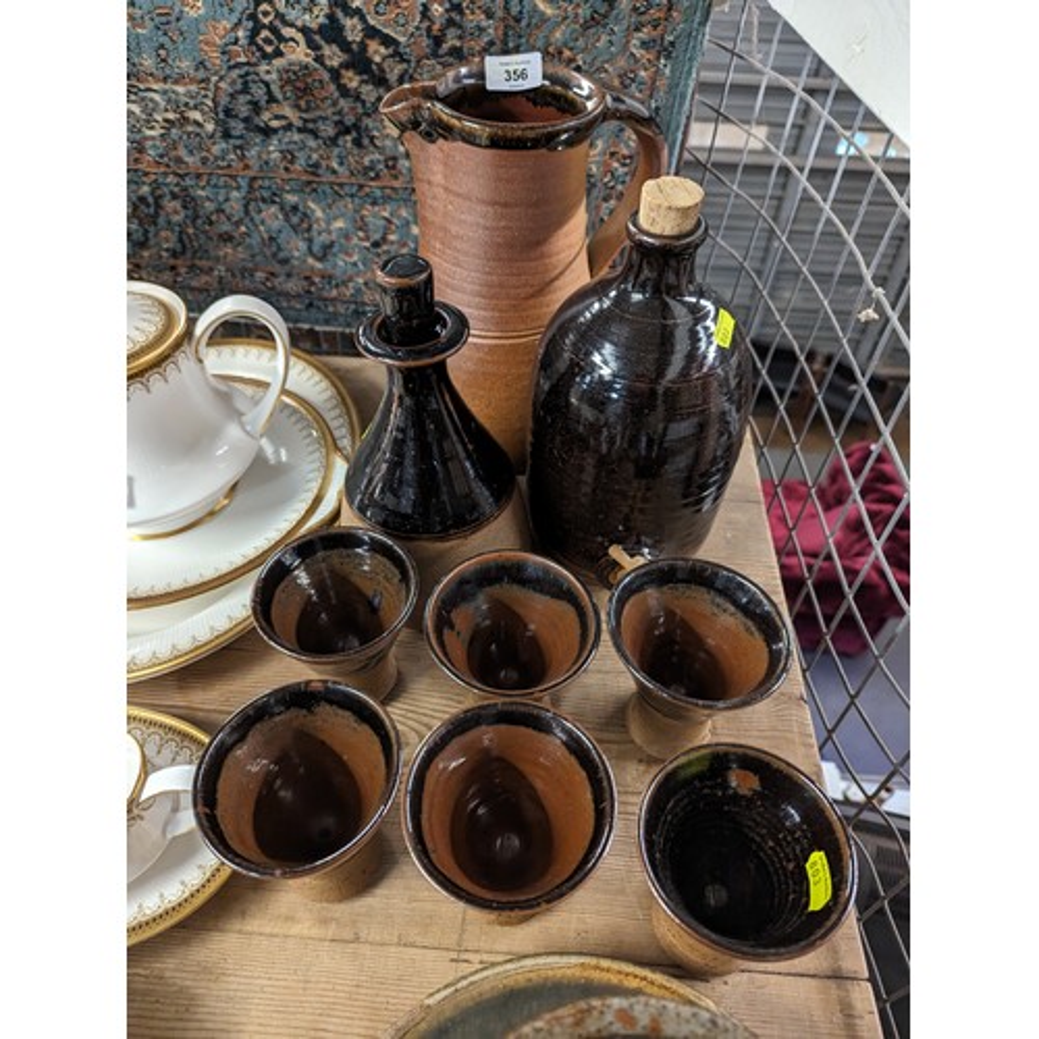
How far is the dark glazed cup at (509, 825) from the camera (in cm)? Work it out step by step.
Opposite edges: (509, 701), (509, 923)
True size ~ 12.8 cm
Size in the image = 923 - 701 = 222 px
Focal length ~ 830 px
Depth = focal length * true size / size in the image = 830 * 12.8 / 222 = 47.9 cm
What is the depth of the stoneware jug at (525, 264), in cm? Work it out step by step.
Opposite edges: (517, 93), (517, 466)
True size ~ 26.9 cm
Size in the image = 466 - 93 = 373 px
Depth = focal length * true size / size in the image = 830 * 26.9 / 373 = 59.9 cm
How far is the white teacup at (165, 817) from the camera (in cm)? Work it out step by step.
Opposite edges: (194, 765), (128, 885)
True size ~ 8.0 cm
Size in the image = sqrt((194 - 128)**2 + (885 - 765)**2) = 137 px
Depth = focal length * true size / size in the image = 830 * 8.0 / 137 = 48.5 cm
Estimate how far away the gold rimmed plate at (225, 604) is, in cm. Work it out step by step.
Opposite edges: (126, 665), (340, 504)
True size ~ 19.9 cm
Size in the image = sqrt((340 - 126)**2 + (665 - 504)**2) = 268 px
Depth = focal length * true size / size in the image = 830 * 19.9 / 268 = 61.6 cm
